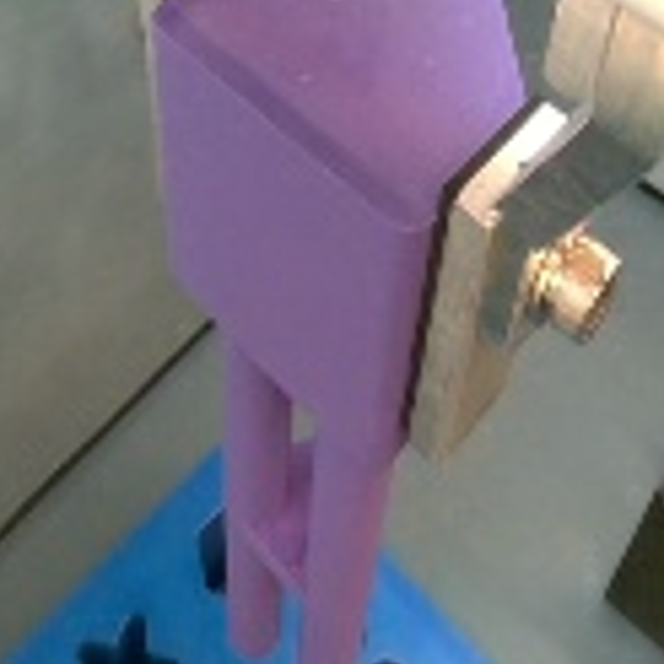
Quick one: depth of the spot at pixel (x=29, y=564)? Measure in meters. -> 0.434 m
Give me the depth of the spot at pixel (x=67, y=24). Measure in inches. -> 18.4 in
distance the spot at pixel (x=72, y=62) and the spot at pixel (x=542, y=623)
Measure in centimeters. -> 33.8 cm
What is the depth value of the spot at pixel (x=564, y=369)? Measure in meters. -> 0.529 m
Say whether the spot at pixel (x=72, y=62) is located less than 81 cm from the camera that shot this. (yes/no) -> Yes
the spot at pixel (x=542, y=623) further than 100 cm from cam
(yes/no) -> No
